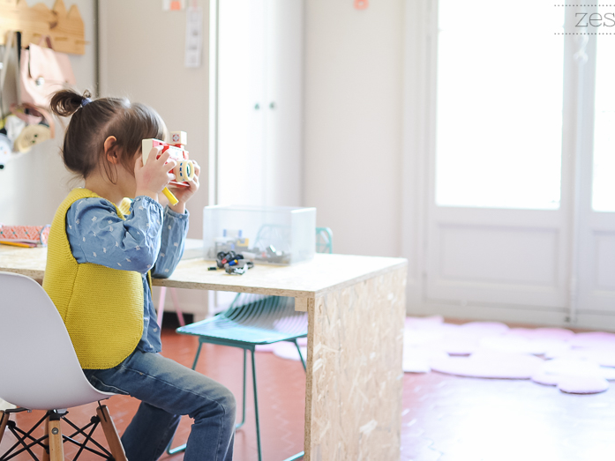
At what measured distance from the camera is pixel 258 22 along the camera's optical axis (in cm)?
422

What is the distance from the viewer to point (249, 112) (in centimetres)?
413

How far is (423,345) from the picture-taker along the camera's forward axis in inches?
149

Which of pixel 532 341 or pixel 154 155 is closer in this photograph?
pixel 154 155

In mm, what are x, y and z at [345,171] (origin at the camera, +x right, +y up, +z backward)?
(270, 420, -4884)

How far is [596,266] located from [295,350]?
201 cm

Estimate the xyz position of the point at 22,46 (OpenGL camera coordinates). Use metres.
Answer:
(-1.32, 0.86, -3.22)

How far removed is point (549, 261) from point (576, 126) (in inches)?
34.0

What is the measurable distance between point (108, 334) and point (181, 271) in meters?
0.43

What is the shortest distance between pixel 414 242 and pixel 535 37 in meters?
1.54

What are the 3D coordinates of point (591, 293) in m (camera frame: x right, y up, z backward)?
(1.77, -0.40, -4.27)

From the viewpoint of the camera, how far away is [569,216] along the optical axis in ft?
14.1

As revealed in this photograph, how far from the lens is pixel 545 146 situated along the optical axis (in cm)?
437

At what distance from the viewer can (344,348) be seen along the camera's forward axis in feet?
5.95

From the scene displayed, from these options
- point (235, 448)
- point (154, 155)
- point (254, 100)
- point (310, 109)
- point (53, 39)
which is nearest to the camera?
point (154, 155)

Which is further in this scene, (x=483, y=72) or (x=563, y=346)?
(x=483, y=72)

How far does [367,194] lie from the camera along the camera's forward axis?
15.9ft

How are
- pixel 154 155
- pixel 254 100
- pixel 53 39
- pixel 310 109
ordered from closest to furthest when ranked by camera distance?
pixel 154 155 → pixel 53 39 → pixel 254 100 → pixel 310 109

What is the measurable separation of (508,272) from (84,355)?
3.43 meters

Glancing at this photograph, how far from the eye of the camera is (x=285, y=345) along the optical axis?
3.67 meters

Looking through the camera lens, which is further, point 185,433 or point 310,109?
point 310,109

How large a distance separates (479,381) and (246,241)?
153 cm

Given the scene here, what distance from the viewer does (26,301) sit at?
4.84 ft
